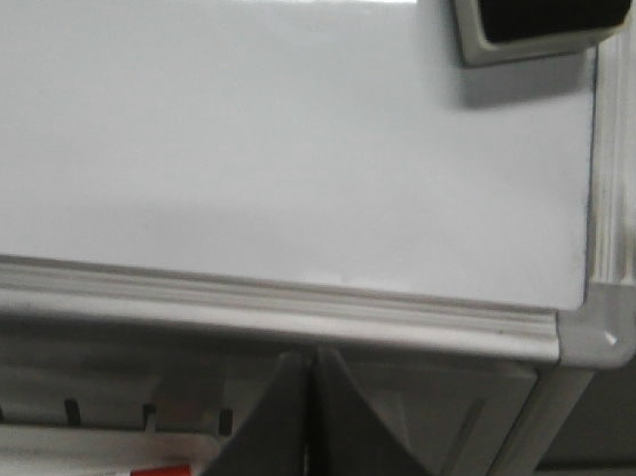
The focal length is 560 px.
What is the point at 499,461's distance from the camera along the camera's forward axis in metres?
0.297

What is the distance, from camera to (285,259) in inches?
7.77

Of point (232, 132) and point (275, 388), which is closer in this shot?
point (275, 388)

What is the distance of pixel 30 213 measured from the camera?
7.50 inches

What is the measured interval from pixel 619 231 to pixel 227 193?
0.145 metres

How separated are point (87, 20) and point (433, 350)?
168 mm

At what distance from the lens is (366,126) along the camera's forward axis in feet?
0.676

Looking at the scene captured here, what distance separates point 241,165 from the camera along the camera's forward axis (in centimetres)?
20.0

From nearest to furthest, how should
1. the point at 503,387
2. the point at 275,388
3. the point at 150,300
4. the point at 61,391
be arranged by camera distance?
the point at 275,388
the point at 150,300
the point at 503,387
the point at 61,391

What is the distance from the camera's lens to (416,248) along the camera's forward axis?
0.203 meters

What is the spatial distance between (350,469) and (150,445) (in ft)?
0.859

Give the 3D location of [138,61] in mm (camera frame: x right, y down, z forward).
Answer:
(-64, -63, 199)

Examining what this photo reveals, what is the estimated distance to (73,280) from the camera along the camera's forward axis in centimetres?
18.8

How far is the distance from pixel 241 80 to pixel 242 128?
1.8cm

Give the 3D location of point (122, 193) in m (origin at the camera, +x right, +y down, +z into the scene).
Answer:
(-0.068, -0.015, 0.194)

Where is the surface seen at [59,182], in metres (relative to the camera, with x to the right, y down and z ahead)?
(-0.088, -0.019, 0.193)

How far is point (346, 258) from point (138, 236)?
73 mm

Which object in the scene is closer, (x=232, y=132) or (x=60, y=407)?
(x=232, y=132)

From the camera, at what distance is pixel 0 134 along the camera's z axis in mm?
192

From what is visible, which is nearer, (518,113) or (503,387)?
(518,113)

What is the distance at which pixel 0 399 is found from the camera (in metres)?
0.287

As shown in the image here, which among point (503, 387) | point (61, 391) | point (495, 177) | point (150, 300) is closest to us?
point (150, 300)

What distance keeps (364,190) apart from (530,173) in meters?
0.063
